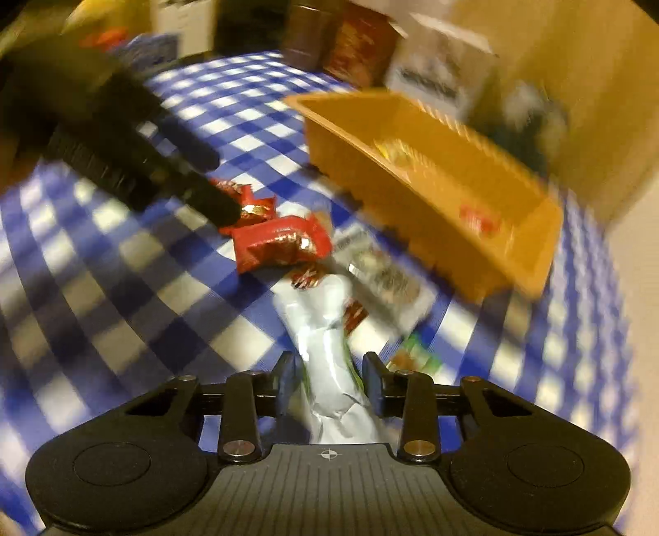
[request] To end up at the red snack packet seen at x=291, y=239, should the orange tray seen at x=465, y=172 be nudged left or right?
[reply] Left.
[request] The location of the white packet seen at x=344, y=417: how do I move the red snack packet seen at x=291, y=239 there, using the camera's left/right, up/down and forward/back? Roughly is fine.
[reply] 3 cm right, then 8 cm down, then 6 cm back.
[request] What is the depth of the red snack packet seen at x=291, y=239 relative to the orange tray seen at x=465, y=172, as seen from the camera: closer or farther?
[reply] Closer.
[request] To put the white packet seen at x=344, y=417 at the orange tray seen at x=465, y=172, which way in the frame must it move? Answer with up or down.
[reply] Up.
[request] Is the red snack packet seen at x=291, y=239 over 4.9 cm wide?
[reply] No.
